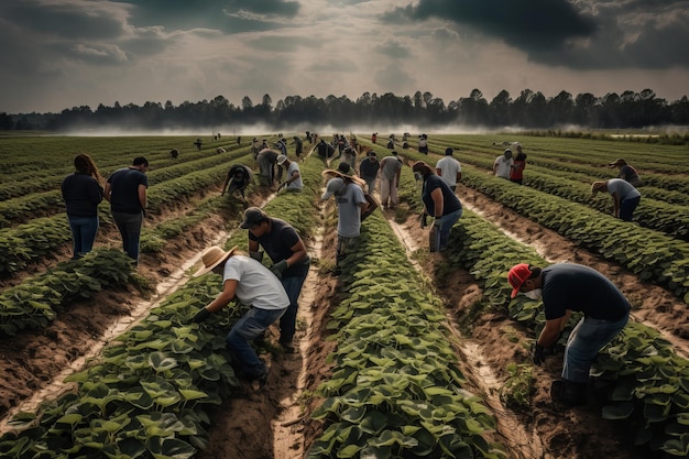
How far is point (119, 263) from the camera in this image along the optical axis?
8117 millimetres

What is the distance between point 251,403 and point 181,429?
1.62 metres

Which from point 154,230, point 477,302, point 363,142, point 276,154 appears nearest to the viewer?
point 477,302

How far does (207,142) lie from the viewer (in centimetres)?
6550

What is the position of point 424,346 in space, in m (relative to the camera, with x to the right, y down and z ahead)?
(0.95, 1.39, 4.71)

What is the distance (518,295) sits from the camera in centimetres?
685

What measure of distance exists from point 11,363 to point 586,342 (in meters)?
7.42

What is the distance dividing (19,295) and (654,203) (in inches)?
670

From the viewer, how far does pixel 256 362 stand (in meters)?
5.11

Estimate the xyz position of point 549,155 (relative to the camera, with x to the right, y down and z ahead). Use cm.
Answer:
(1968, -707, 3800)

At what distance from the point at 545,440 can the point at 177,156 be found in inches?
1497

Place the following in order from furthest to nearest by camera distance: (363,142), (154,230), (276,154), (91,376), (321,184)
(363,142)
(321,184)
(276,154)
(154,230)
(91,376)

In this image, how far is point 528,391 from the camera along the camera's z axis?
5355 mm

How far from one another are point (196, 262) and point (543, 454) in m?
9.17

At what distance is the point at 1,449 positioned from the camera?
3.26 m

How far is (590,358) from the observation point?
464cm

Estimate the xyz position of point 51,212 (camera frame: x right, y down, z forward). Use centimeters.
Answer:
(-1053, -59, 1423)

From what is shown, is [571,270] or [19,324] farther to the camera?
[19,324]

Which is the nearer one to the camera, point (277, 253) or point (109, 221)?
point (277, 253)

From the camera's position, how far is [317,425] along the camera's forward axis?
15.0 feet

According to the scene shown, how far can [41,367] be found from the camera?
569 cm

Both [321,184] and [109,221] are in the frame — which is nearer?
[109,221]

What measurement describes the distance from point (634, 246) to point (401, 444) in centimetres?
850
